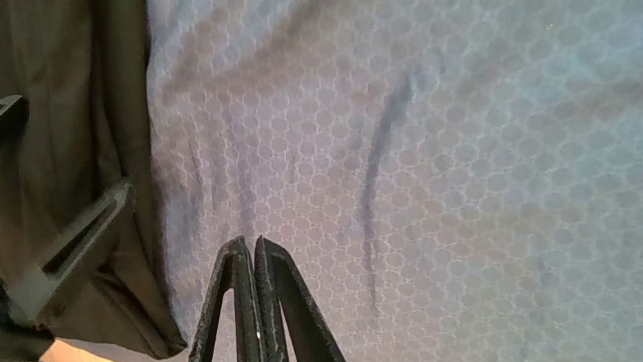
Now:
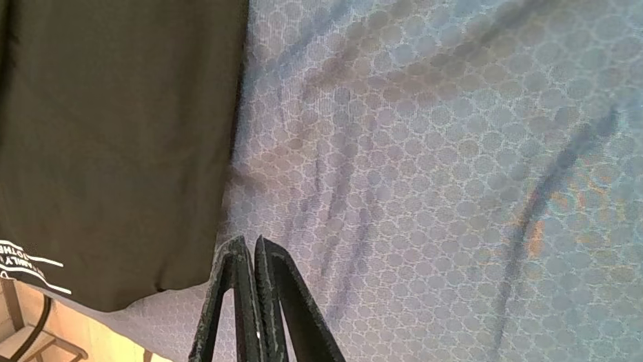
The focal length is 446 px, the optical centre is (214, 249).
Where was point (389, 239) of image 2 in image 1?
[268, 219]
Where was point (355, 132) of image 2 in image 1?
[217, 126]
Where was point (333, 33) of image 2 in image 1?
[170, 44]
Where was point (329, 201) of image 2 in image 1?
[211, 192]
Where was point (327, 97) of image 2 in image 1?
[185, 100]
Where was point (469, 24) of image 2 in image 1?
[274, 21]
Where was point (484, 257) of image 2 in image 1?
[346, 222]
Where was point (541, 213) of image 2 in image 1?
[378, 175]
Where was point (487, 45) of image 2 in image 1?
[296, 36]
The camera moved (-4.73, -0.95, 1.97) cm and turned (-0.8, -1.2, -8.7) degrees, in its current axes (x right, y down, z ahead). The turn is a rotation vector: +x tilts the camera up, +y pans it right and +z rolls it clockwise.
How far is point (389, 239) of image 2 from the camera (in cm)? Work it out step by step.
Same point in image 1: (268, 219)
Lens distortion: small
Without the rotation = (268, 219) rotated by (0.8, 1.2, 8.7) degrees = (282, 222)
Parallax in x = 282 − 389 = -107 px
Pixels from centre = 282 − 214 = 68 px
Depth = (focal length × move right − pixels from centre × move ahead) / parallax = (446 × (-4.73) − 68 × 1.97) / (-107) = (-2109.58 − 133.96) / (-107) = -2243.54 / (-107) = 21.0 cm
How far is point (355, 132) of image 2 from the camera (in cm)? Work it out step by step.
Same point in image 1: (217, 126)
Lens distortion: small
Without the rotation = (217, 126) rotated by (0.8, 1.2, 8.7) degrees = (245, 122)
Parallax in x = 245 − 355 = -110 px
Pixels from centre = 245 − 214 = 31 px
Depth = (focal length × move right − pixels from centre × move ahead) / parallax = (446 × (-4.73) − 31 × 1.97) / (-110) = (-2109.58 − 61.07) / (-110) = -2170.65 / (-110) = 19.7 cm
